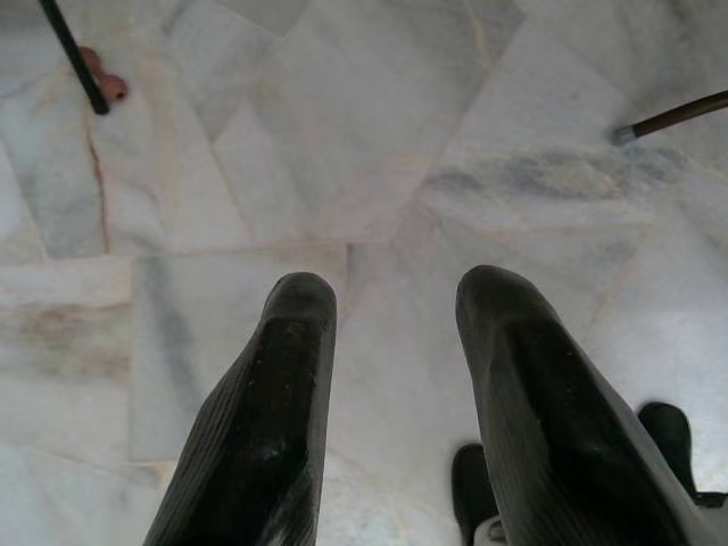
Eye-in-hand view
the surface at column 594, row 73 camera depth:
702 mm.
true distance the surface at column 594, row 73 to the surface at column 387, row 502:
707 mm.
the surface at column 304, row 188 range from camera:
706 mm.
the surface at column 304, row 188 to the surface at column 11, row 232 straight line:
487 mm.
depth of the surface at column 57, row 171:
752 mm.
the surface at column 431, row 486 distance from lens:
630 mm.
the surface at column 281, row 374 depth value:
62 mm.
